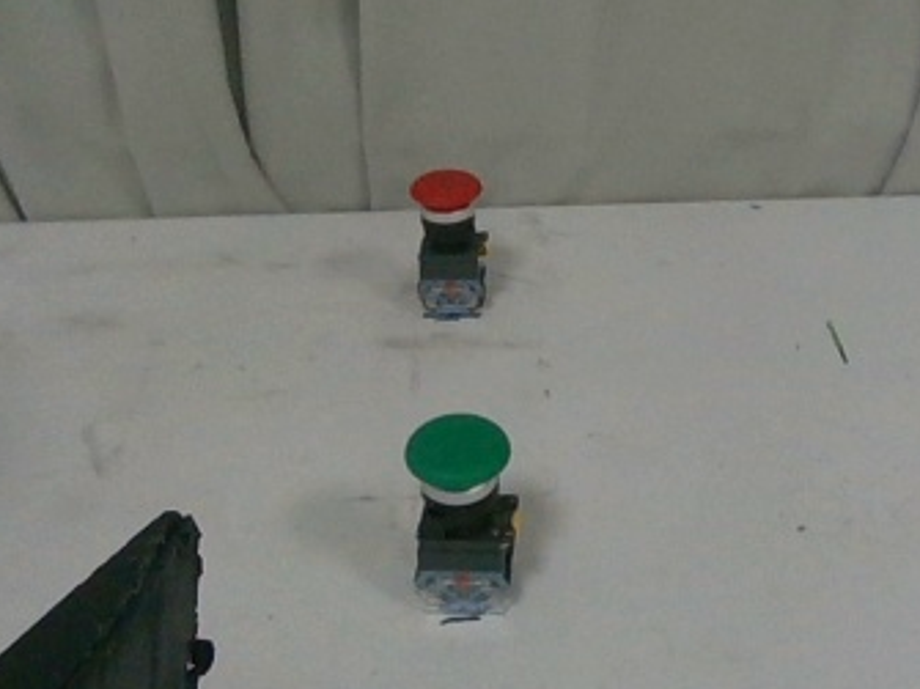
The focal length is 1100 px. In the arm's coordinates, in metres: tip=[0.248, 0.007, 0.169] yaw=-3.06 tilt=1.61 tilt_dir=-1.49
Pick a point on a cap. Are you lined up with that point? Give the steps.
Cap: at (454, 451)
Going straight down, the gripper lands: below the image
Error right in the image ≈ -0.035 m
Error up in the image ≈ 0.243 m
Image right, in the arm's axes = (cos(yaw), sin(yaw)) = (cos(-3.06), sin(-3.06)) = (-0.997, -0.082)
Image up, in the arm's axes = (-sin(yaw), cos(yaw)) = (0.082, -0.997)
Move = error right * image right + error up * image up = -0.035 * (-0.997, -0.082) + 0.243 * (0.082, -0.997) = (0.055, -0.239) m
Goal = tip + move = (0.248, 0.007) + (0.055, -0.239) = (0.303, -0.232) m
Length of the move = sqrt(0.055^2 + (-0.239)^2) = 0.245 m
Lined up (within 0.02 m)? 0.245 >= 0.02, so no
